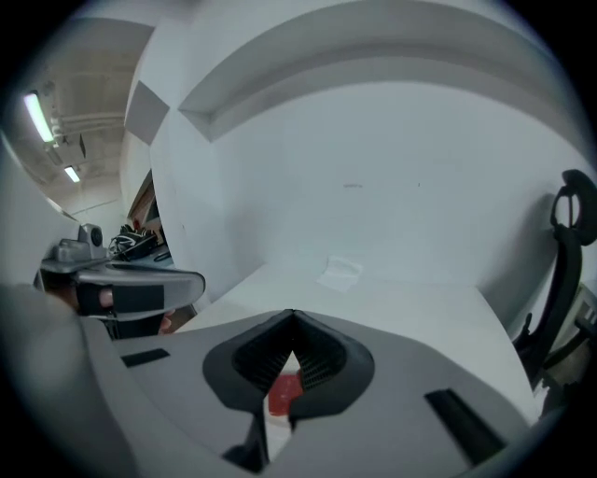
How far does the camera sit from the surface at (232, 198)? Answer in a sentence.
The depth is 0.549m.
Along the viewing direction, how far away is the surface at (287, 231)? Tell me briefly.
Depth: 0.484m.
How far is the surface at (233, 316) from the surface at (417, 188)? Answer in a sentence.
I get 0.565m.
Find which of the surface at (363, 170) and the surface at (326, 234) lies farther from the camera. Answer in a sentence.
That would be the surface at (326, 234).
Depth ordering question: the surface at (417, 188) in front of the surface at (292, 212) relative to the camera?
Yep.
